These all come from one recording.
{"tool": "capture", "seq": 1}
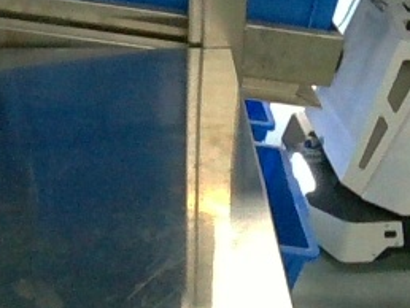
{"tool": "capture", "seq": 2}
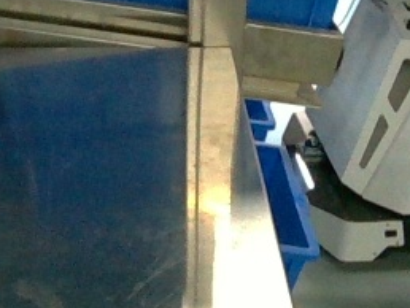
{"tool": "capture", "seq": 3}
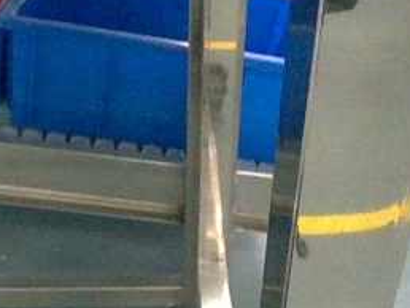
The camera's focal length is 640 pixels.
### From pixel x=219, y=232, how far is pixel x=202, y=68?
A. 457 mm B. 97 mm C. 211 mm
C

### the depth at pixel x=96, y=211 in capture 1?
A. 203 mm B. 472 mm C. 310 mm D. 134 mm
B

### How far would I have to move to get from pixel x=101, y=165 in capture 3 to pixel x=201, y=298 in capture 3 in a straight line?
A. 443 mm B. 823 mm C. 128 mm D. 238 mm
D

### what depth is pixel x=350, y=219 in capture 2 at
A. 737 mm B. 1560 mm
B

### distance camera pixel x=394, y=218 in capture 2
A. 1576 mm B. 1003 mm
A

